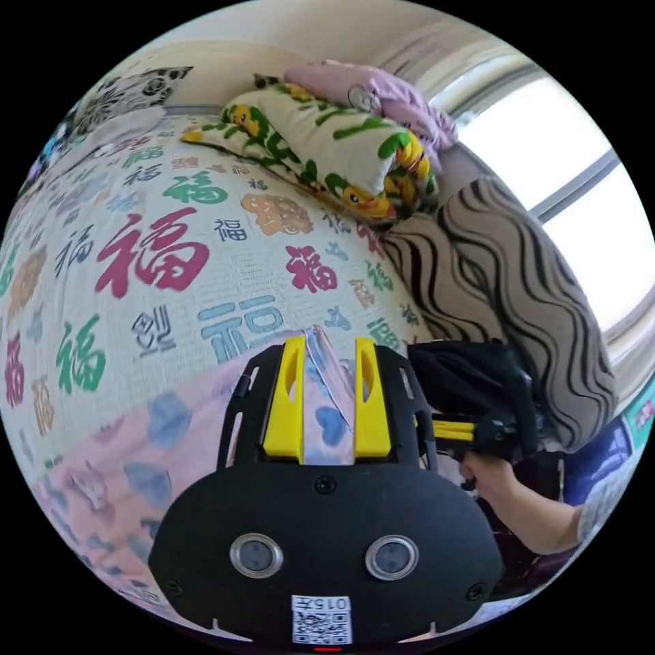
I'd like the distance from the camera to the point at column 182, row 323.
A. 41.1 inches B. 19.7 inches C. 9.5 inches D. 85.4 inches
C
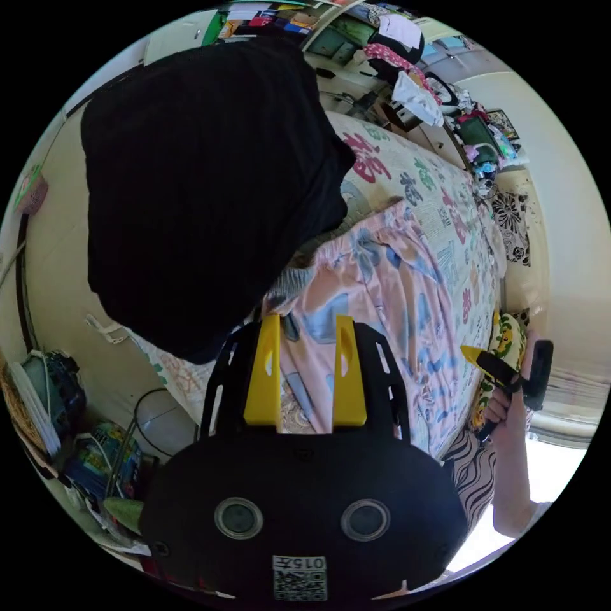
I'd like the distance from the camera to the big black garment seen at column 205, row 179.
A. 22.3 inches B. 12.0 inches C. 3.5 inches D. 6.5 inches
C
